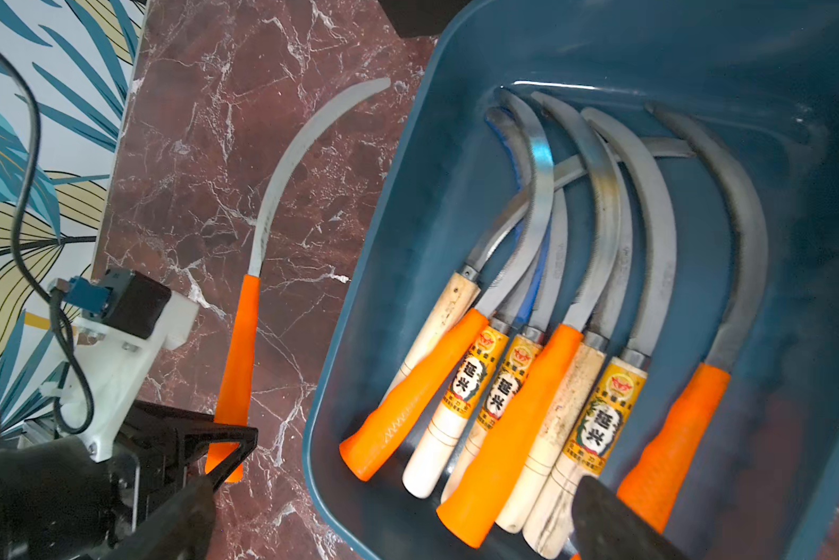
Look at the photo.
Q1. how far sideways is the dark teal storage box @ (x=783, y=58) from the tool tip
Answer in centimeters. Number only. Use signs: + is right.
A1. 21.2

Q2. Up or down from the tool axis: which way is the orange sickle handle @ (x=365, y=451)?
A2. down

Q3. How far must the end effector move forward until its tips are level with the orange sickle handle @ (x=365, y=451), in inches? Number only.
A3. 5.0

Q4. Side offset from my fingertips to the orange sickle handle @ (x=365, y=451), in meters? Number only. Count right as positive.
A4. -0.020

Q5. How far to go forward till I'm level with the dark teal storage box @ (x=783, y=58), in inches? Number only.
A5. 6.5

